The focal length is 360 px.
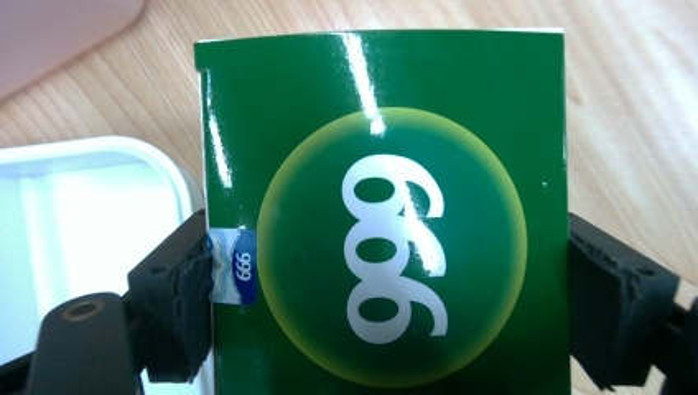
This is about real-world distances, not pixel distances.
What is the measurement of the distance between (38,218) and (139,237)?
42 millimetres

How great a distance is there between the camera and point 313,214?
75 mm

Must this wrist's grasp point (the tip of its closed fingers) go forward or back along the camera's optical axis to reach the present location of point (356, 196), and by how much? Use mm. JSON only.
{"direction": "back", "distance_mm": 37}

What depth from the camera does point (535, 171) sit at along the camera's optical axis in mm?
75

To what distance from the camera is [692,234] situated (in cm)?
16.2

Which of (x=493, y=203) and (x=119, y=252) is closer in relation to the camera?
(x=493, y=203)

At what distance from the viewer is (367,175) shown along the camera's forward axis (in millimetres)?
75

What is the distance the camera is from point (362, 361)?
0.077m

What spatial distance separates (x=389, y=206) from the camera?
75 millimetres

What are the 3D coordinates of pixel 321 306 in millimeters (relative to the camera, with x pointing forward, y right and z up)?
(77, -6, -24)

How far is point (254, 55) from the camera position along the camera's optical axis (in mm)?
74

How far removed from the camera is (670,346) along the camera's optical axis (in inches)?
2.44

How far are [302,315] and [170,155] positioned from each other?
0.109 meters

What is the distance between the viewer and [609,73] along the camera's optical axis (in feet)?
0.523

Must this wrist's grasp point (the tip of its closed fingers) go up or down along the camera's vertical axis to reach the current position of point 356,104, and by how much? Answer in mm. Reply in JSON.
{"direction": "up", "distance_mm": 26}

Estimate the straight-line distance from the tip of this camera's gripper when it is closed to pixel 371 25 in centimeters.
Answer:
9.1

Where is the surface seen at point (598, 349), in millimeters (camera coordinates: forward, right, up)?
(70, 49, -30)

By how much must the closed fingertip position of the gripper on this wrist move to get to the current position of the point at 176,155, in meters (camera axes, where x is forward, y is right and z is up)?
(0.040, -0.082, 0.024)

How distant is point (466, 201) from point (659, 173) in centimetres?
14.5

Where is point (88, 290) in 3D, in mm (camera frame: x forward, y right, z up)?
(151, -111, -40)

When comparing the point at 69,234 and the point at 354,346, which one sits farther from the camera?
the point at 69,234

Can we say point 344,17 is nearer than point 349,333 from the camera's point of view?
No

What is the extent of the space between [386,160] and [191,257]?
0.044 metres

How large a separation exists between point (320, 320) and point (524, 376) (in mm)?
46

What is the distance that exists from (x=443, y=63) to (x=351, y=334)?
0.198 ft
